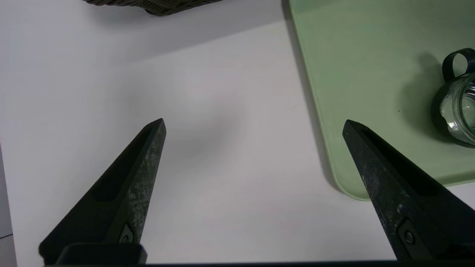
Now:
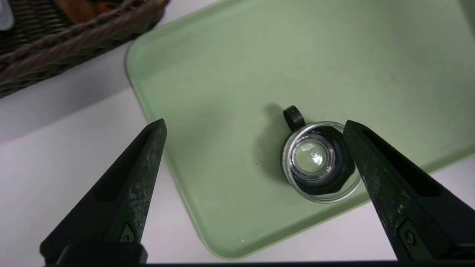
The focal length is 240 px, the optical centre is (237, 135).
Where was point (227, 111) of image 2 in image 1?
[377, 54]
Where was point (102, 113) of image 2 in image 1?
[254, 40]
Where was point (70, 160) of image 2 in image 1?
[215, 77]
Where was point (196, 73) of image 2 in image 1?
[351, 15]
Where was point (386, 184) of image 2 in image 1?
on the gripper
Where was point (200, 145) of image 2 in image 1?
[343, 83]
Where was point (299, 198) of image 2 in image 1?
[440, 154]
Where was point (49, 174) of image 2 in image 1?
[194, 86]
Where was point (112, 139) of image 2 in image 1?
[258, 64]
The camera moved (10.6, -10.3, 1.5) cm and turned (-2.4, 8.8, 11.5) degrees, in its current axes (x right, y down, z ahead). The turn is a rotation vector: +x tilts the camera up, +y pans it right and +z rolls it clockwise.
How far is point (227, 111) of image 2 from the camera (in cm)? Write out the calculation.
In image 1: (377, 54)
Lens distortion: small
With the camera's turn undone = (377, 54) rotated by (2.4, -8.8, -11.5) degrees = (315, 27)
Parallax in x = 315 - 227 = 88 px
Pixels from centre = 315 - 237 = 78 px
Depth = (focal length * move right - pixels from centre * move ahead) / parallax = (240 * 10.6 - 78 * 1.5) / 88 = (2544 - 117) / 88 = 2427 / 88 = 27.6 cm
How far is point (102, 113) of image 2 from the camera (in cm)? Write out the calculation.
In image 1: (254, 40)
Lens distortion: small
With the camera's turn undone = (254, 40) rotated by (2.4, -8.8, -11.5) degrees = (196, 30)
Parallax in x = 196 - 102 = 94 px
Pixels from centre = 196 - 237 = -41 px
Depth = (focal length * move right - pixels from centre * move ahead) / parallax = (240 * 10.6 - (-41) * 1.5) / 94 = (2544 - (-61.5)) / 94 = 2605.5 / 94 = 27.7 cm
